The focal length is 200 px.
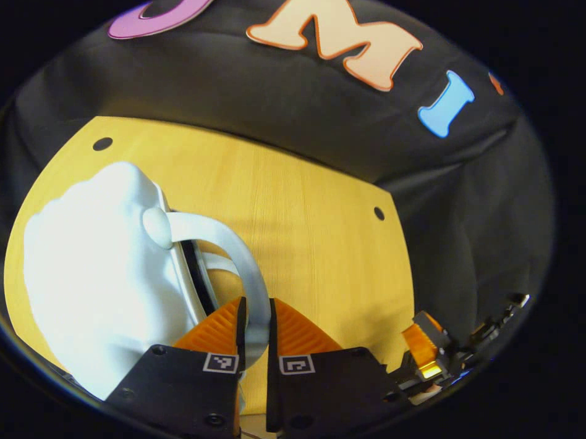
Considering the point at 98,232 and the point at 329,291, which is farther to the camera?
the point at 329,291

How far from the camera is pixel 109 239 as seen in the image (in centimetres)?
9.0

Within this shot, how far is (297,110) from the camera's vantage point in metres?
0.388

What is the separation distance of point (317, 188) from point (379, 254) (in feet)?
0.904

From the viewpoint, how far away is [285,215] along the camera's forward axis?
0.414m

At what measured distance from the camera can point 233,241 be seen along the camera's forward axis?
0.134 metres

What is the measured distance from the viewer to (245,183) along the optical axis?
403 mm

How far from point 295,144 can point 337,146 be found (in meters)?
0.115

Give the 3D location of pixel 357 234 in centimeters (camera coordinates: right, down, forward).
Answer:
(17.3, 4.5, 50.6)

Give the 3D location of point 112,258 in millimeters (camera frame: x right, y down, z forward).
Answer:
(-117, 30, 88)

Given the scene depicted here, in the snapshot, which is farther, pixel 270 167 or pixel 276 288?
pixel 270 167

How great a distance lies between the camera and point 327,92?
0.342 metres

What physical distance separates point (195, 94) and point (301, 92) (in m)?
0.232

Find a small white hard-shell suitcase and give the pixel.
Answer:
(94,275)

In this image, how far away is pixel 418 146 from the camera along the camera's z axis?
48.2 cm

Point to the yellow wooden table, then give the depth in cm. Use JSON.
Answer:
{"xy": [311, 232], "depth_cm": 42.8}

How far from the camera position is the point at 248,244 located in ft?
1.122

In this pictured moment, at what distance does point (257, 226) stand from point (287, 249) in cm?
7.8

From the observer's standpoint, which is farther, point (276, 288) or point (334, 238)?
point (334, 238)
